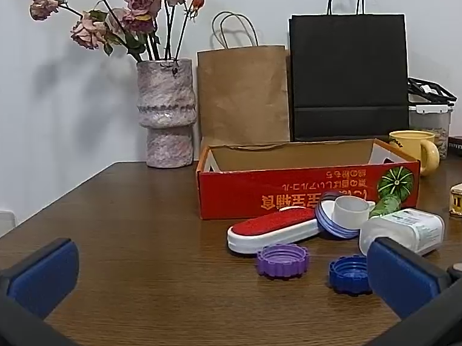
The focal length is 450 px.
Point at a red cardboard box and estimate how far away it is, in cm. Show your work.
Location: (241, 180)
Edges: (197, 183), (418, 173)
Size in the image = √((418 - 197)² + (183 - 173)²) = 221 px
True size ≈ 32.4 cm
Depth = focal length × true size / size in the image = 450 × 32.4 / 221 = 66.0 cm
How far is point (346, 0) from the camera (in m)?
1.023
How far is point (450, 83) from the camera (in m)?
1.022
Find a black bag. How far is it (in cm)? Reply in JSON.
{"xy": [348, 63], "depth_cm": 93.6}
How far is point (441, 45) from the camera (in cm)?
101.1
